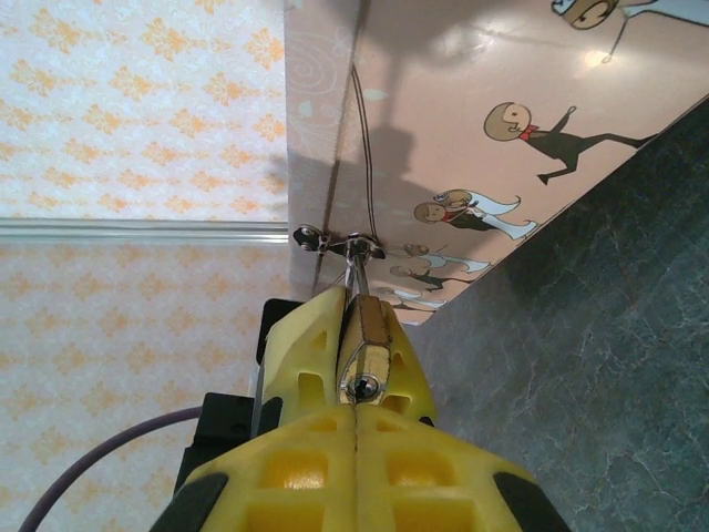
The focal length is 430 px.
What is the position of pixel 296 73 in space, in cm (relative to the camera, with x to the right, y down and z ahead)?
(-1.5, -4.5, 10.3)

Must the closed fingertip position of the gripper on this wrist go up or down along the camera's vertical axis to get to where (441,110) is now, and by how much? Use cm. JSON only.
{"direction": "up", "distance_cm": 7.3}

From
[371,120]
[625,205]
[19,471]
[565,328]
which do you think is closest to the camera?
[371,120]

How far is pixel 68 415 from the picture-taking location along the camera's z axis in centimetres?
73.0

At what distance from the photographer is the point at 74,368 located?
2.512 ft

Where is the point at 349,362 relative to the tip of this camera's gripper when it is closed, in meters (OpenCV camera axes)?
(-0.003, -0.009, 0.021)

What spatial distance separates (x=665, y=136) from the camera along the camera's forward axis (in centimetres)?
14.2

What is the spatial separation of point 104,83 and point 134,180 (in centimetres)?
21.4

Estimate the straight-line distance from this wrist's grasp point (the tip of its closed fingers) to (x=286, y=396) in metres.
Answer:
0.042

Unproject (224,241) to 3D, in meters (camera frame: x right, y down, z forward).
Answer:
(-0.282, -0.045, 0.905)

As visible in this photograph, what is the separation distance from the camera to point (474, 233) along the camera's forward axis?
0.157 metres

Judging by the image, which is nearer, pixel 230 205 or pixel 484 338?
pixel 484 338

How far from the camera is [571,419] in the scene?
19.0 centimetres

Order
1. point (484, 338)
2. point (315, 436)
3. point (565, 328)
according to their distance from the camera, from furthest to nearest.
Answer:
point (484, 338) > point (565, 328) > point (315, 436)

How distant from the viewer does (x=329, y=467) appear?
68 millimetres

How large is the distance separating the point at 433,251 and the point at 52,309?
88.0cm

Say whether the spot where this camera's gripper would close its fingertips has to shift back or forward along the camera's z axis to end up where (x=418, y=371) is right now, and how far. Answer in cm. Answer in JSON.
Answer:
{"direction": "forward", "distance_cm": 4.3}

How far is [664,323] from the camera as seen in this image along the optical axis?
142 mm

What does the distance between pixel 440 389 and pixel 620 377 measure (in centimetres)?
21.4

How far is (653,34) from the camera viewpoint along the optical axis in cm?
8.4

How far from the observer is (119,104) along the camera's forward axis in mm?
618

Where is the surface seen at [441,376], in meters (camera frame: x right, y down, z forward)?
(0.069, 0.095, 0.361)

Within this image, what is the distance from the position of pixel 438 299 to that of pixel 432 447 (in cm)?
14.7

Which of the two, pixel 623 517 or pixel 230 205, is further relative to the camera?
pixel 230 205

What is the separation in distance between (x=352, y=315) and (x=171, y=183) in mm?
755

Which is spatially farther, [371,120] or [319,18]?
[371,120]

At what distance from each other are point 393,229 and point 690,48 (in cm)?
9.8
